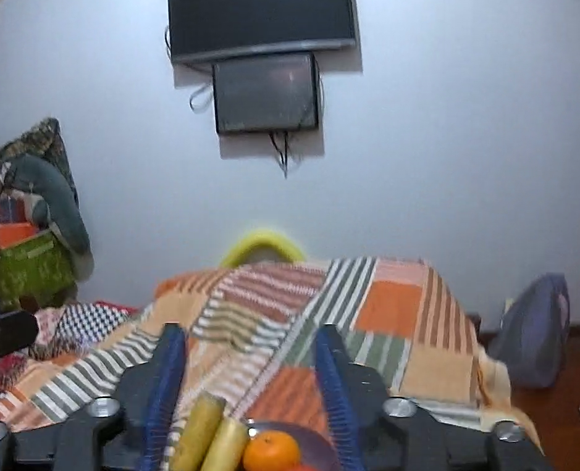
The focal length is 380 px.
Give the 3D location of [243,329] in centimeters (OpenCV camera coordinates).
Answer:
(-8.4, 17.3, 68.7)

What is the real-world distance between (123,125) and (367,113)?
1.04 m

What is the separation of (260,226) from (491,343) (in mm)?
1123

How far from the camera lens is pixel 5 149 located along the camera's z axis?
1438 millimetres

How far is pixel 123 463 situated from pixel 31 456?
0.02m

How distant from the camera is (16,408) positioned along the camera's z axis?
415 mm

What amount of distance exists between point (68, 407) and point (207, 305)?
0.35 metres

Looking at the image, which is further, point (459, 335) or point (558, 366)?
point (558, 366)

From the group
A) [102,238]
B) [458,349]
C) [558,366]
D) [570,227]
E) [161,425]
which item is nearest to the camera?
[161,425]

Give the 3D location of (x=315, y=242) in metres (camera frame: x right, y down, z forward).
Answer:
(0.106, 0.030, 1.553)

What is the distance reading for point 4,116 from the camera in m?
1.57

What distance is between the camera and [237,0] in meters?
1.26

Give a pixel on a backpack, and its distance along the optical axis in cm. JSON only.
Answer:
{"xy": [537, 334], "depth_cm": 122.9}

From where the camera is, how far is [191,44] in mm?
1328

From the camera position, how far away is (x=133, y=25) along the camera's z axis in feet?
4.56

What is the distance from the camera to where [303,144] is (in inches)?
57.34

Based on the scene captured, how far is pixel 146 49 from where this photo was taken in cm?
141.7

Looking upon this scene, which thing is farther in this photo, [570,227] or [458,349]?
[570,227]
